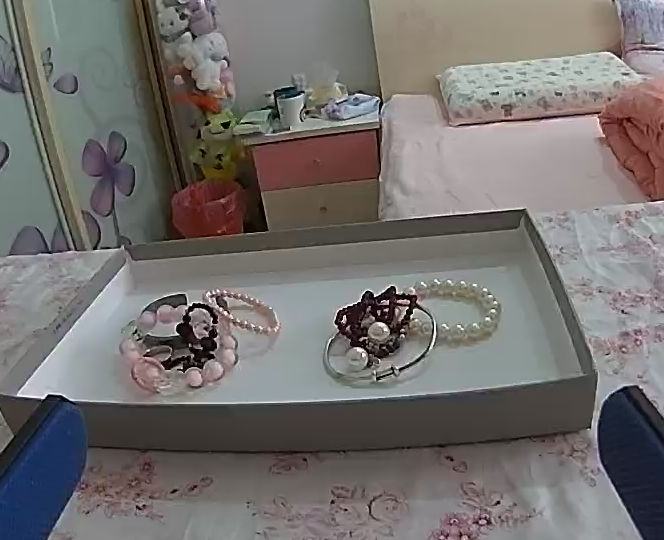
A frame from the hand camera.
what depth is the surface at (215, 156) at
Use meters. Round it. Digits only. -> 2.26
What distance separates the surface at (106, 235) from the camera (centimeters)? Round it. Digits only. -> 190
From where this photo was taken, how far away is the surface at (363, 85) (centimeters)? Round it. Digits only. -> 231
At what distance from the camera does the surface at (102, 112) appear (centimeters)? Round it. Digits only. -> 192
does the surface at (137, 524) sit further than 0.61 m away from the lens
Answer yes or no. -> No
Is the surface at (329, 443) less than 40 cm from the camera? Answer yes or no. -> Yes
